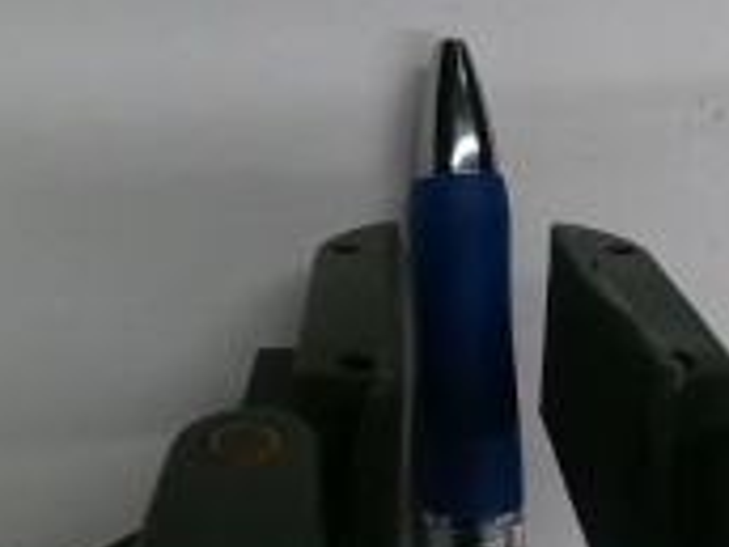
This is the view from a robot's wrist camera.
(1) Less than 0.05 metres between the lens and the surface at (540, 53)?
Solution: no
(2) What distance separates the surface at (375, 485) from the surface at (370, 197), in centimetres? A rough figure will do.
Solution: ~5 centimetres
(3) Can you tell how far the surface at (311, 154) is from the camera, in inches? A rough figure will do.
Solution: The surface at (311, 154) sits about 4 inches away.
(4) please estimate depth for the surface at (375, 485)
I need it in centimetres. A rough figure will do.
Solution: The depth is 7 centimetres.
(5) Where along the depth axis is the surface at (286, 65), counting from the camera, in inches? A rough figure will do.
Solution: It's roughly 4 inches from the lens.
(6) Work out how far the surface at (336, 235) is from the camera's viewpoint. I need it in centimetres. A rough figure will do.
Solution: 11 centimetres from the camera.
